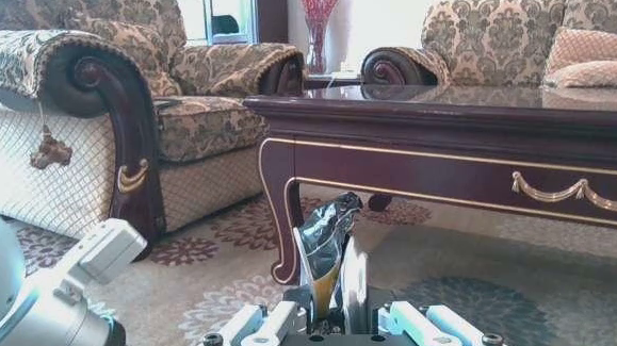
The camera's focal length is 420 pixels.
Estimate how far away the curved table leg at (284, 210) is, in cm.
111.5
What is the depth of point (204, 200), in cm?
155.6
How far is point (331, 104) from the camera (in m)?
0.929
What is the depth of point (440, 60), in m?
2.442
